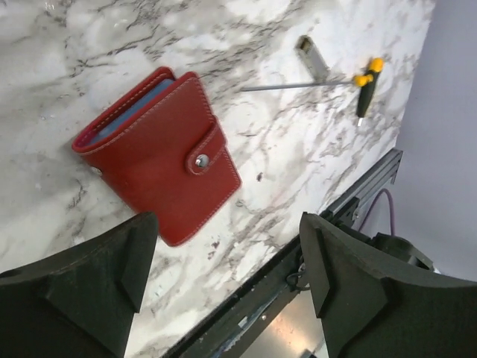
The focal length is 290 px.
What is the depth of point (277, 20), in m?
0.230
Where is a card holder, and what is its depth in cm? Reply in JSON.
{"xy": [160, 153], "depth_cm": 17.1}
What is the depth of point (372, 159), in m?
0.557
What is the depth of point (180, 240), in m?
0.216
